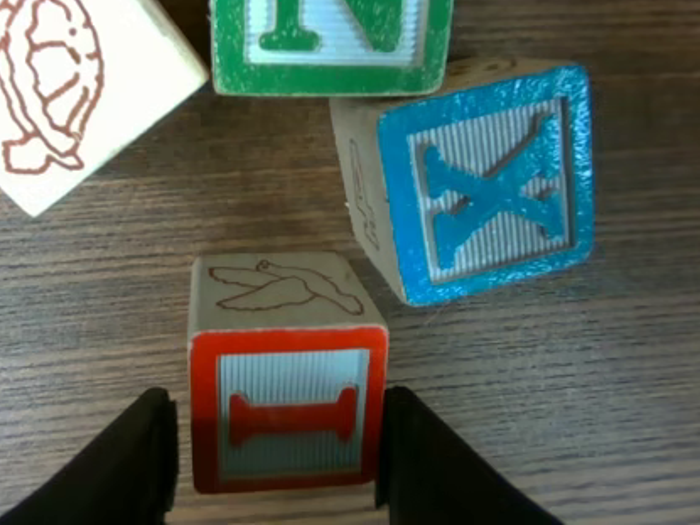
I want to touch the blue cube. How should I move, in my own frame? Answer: Right 26 millimeters / up 47 millimeters / back 1 millimeter.
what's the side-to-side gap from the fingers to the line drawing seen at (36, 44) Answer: Left 28 millimeters.
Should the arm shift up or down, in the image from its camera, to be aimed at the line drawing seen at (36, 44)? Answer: Up.
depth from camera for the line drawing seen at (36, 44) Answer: ~64 millimeters.
